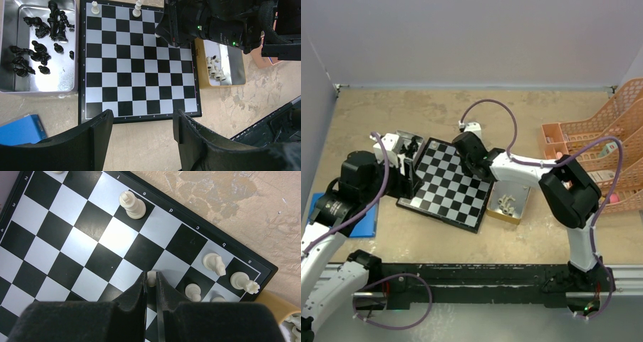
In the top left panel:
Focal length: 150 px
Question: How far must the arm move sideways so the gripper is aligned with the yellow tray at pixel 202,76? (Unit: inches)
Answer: 5.2 inches right

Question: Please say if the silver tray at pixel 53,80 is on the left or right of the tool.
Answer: Left

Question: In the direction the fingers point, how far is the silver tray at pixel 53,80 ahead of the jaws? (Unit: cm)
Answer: 13.7 centimeters

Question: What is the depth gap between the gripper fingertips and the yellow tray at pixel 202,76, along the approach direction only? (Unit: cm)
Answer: 19.3 centimeters

